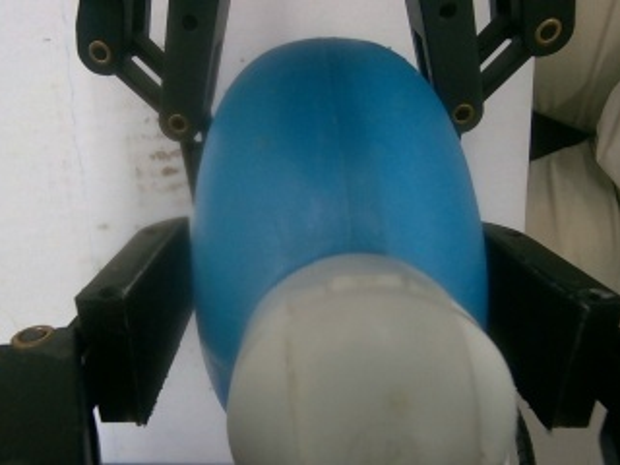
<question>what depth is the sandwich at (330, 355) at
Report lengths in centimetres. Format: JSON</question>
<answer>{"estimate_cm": null}</answer>
